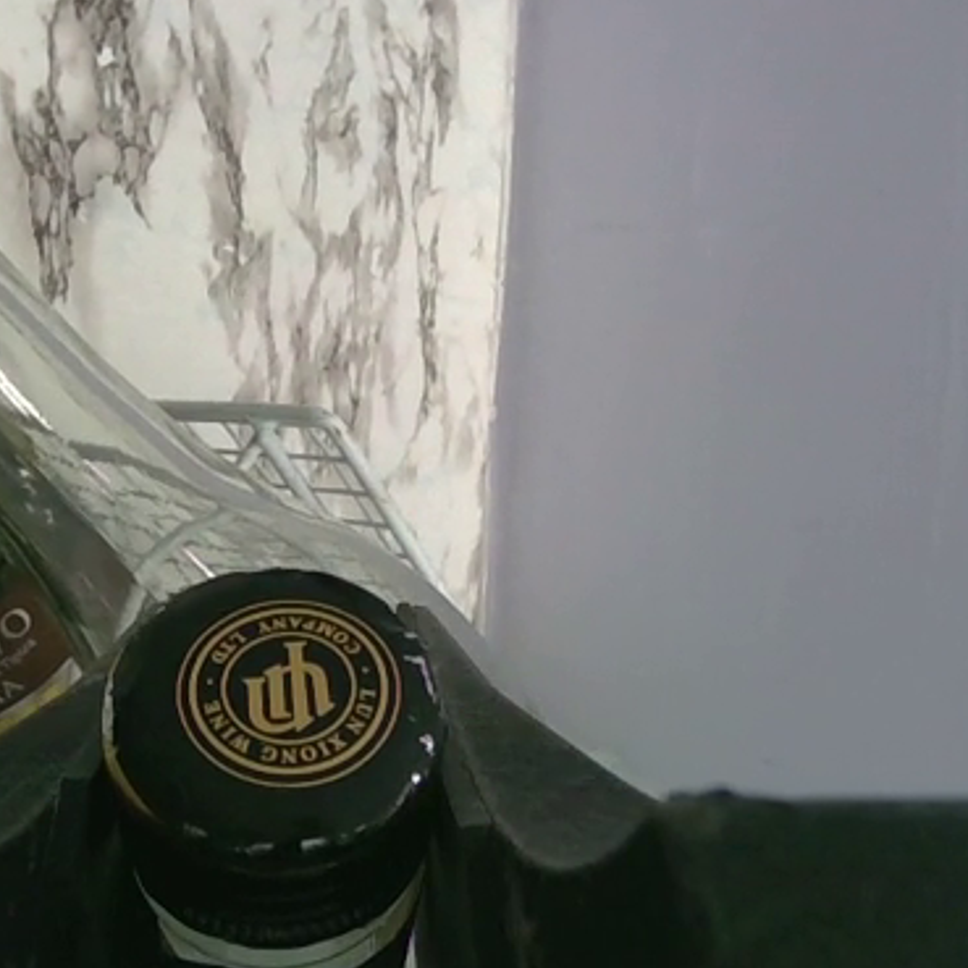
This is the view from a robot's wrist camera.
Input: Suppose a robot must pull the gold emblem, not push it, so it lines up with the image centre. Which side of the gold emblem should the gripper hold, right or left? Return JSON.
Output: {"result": "right"}
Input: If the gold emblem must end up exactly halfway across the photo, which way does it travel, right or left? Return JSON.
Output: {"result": "right"}
